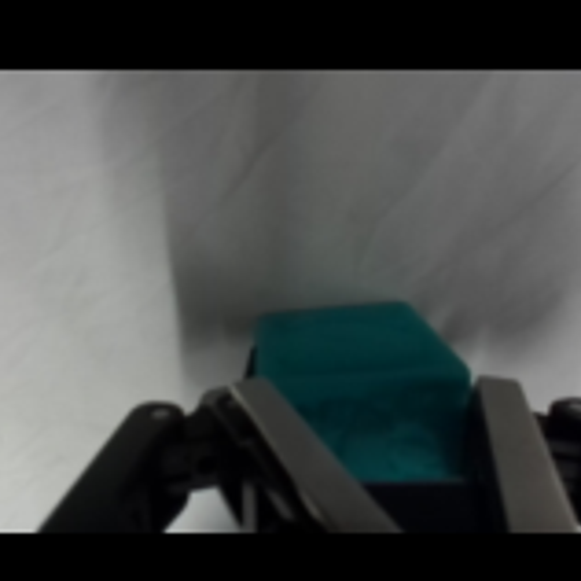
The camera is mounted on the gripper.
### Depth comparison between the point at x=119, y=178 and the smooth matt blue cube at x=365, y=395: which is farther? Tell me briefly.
The point at x=119, y=178.

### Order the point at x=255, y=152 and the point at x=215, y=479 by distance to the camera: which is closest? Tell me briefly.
the point at x=215, y=479

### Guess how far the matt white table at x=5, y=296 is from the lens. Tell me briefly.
That's 15.0 cm.

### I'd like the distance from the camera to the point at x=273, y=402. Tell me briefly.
Depth: 10.2 cm.

